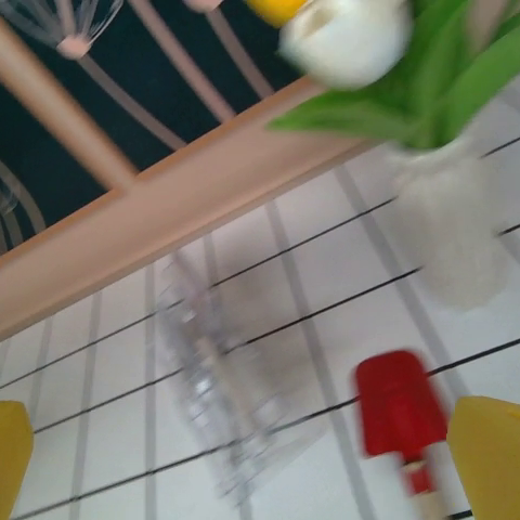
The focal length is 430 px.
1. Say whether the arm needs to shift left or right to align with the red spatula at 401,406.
Looks like right.
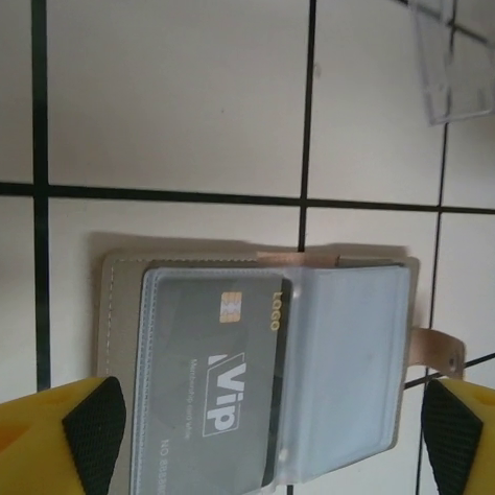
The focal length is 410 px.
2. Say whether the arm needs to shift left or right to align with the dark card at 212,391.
Looks like left.
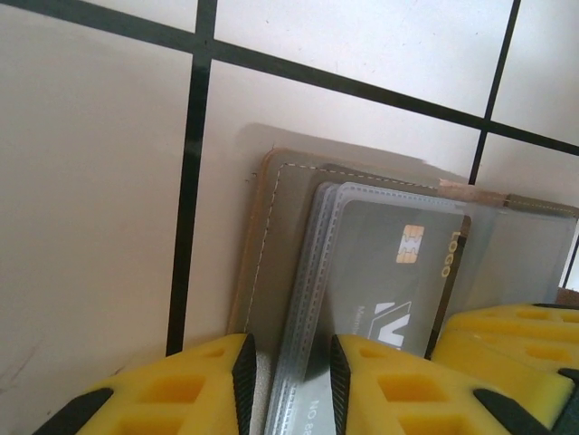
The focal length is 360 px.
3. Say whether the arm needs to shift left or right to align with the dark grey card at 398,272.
Looks like right.
